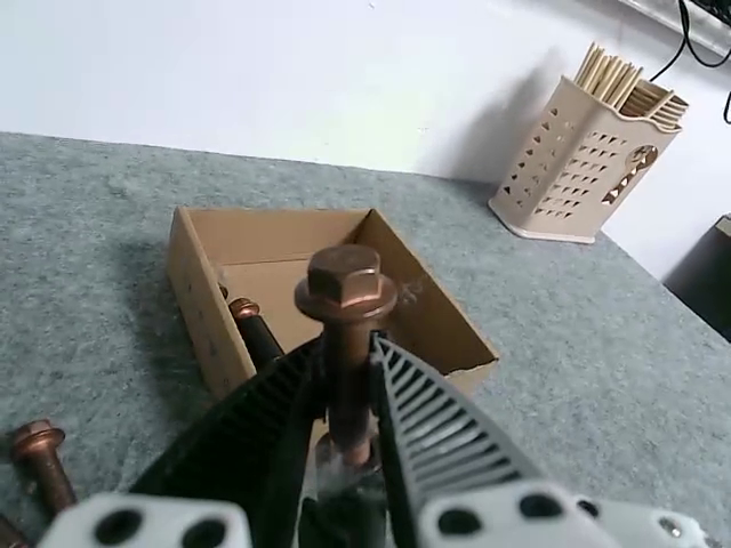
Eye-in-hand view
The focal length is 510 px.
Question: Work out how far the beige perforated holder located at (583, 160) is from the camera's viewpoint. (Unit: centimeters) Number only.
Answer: 55.4

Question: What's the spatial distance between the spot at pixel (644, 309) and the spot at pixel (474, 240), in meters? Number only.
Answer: 0.208

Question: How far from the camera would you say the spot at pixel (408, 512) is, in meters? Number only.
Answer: 0.080

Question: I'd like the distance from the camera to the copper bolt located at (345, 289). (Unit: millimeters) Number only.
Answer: 106

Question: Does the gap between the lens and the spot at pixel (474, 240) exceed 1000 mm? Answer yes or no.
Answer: No.

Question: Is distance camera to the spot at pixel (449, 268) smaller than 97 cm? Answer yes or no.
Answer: Yes.

